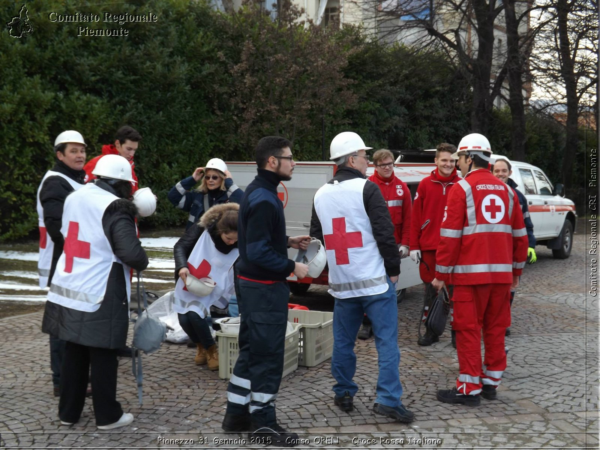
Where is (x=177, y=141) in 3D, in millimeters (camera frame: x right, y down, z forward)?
(-2771, -1903, 13844)

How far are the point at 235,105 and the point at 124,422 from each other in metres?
11.3

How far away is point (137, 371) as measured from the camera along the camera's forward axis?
181 inches

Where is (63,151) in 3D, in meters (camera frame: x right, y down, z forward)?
(-1.93, -0.60, 4.98)

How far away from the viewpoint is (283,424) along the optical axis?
441 centimetres

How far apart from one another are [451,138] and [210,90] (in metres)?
11.6

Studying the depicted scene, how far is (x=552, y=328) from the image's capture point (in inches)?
292

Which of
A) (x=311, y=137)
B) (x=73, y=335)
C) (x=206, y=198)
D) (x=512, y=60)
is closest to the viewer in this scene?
(x=73, y=335)

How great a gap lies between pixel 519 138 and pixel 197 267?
60.6 ft

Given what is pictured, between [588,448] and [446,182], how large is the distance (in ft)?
10.3

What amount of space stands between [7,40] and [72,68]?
1330mm

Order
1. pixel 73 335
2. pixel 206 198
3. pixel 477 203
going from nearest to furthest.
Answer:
pixel 73 335 < pixel 477 203 < pixel 206 198

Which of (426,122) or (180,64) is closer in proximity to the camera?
(180,64)

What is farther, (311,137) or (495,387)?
(311,137)

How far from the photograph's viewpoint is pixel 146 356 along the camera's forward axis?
604cm

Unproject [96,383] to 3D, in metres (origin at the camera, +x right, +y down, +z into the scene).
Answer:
(-1.39, 1.08, 4.17)

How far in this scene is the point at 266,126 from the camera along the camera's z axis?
1438 cm

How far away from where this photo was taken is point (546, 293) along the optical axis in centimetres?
973

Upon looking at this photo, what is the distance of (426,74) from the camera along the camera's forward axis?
21203mm

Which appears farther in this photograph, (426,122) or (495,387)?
(426,122)

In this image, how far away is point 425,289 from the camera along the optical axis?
21.7ft

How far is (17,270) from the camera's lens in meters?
9.73

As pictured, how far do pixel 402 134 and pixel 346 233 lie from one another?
1667cm
